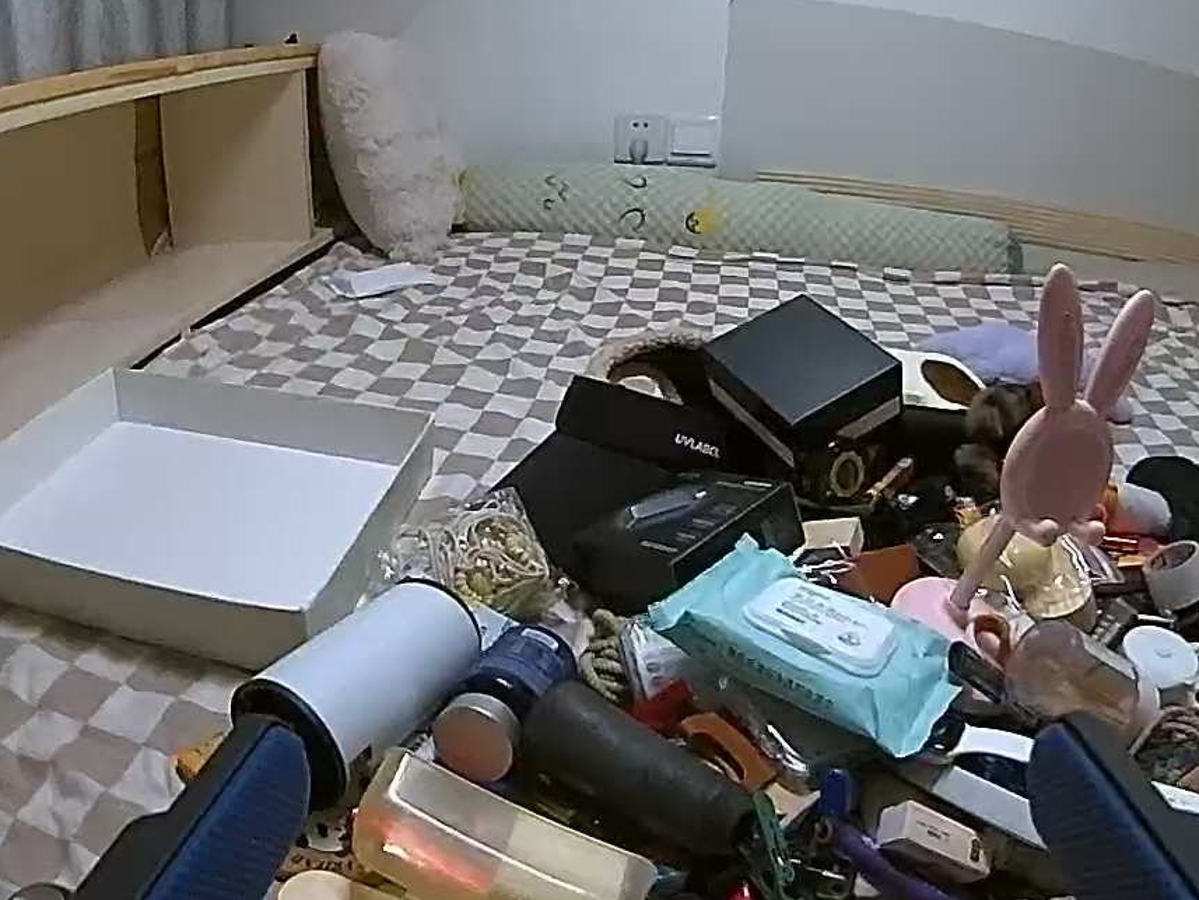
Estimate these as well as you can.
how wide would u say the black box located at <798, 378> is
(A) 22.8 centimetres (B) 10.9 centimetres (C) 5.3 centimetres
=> (B) 10.9 centimetres
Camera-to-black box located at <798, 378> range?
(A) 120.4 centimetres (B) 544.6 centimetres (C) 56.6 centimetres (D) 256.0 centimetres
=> (C) 56.6 centimetres
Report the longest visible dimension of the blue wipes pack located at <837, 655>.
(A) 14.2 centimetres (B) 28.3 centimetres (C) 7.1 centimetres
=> (A) 14.2 centimetres
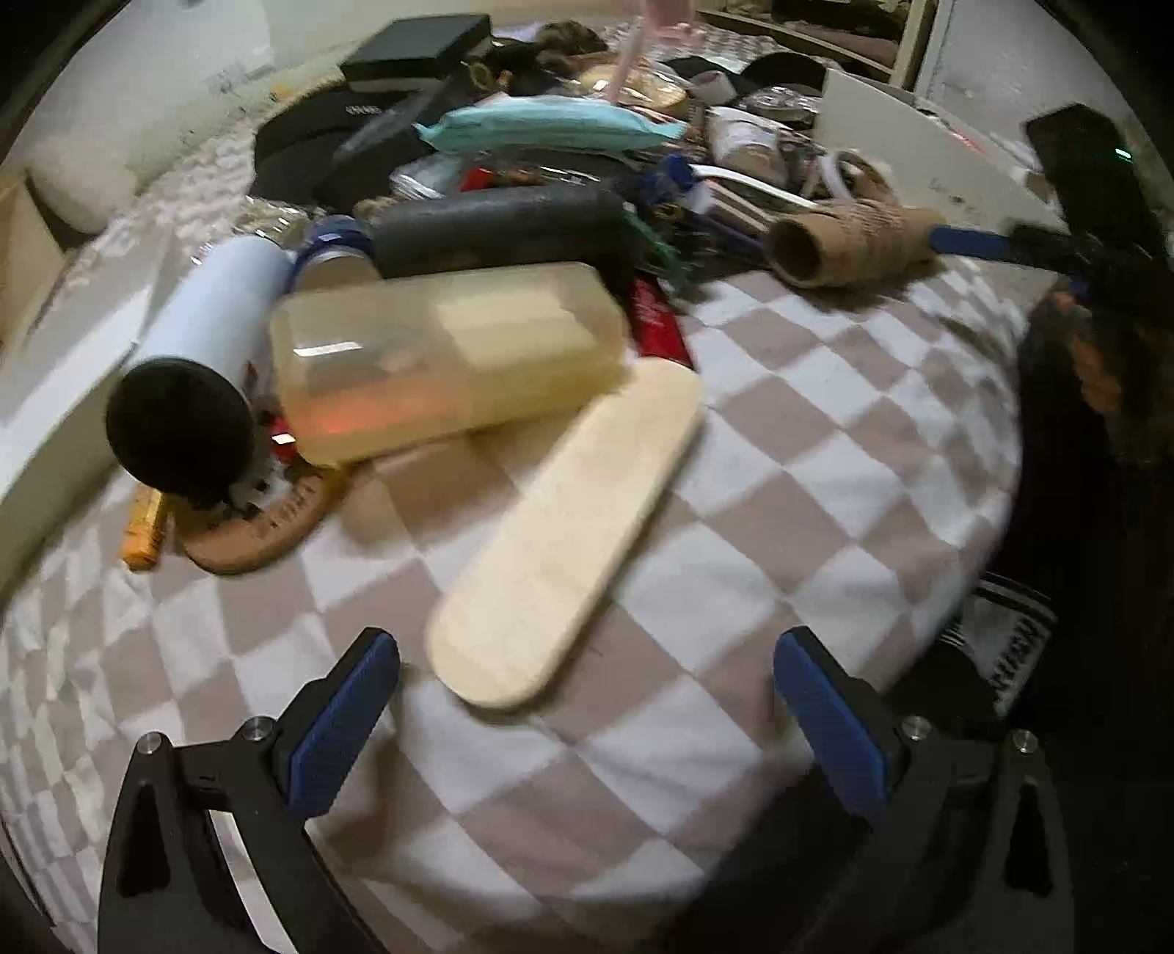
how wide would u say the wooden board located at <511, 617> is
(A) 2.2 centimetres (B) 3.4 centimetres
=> (B) 3.4 centimetres
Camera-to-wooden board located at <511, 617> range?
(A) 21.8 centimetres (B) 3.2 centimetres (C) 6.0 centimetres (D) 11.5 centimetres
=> (D) 11.5 centimetres
